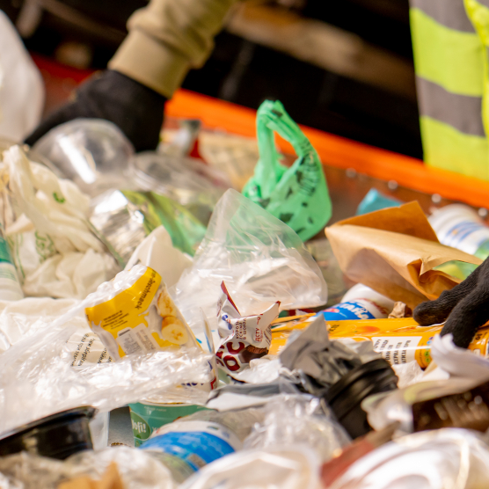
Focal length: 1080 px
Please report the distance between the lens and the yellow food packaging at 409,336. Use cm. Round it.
85 cm
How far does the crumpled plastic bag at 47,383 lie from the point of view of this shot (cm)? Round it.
79 cm
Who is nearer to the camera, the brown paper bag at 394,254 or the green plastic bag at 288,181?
the brown paper bag
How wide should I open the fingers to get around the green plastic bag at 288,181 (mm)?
84 mm
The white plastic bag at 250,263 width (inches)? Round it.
4 in
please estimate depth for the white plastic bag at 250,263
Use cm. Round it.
93 cm
